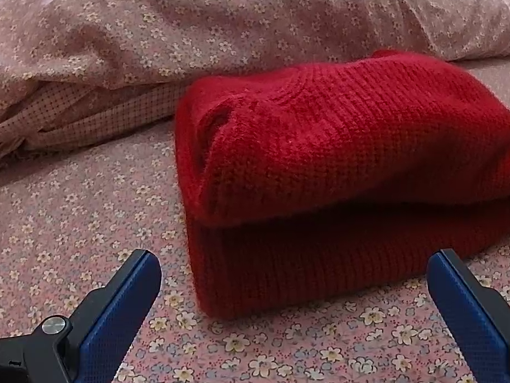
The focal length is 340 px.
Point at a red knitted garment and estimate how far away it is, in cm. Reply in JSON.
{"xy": [323, 180], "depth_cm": 13.4}
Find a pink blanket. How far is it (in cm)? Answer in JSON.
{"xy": [63, 62], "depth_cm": 26.4}
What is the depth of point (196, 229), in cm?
15.3
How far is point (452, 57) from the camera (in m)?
0.448
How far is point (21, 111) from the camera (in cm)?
25.2
